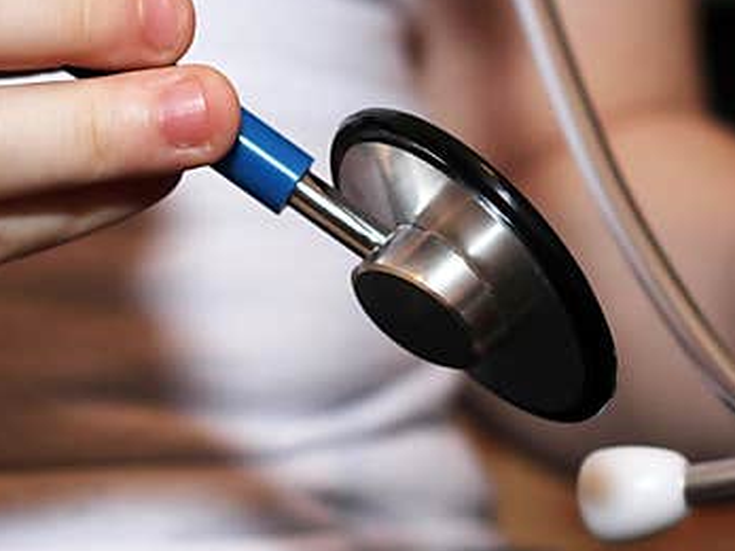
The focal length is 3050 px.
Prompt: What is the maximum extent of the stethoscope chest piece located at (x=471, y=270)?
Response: around 45 millimeters

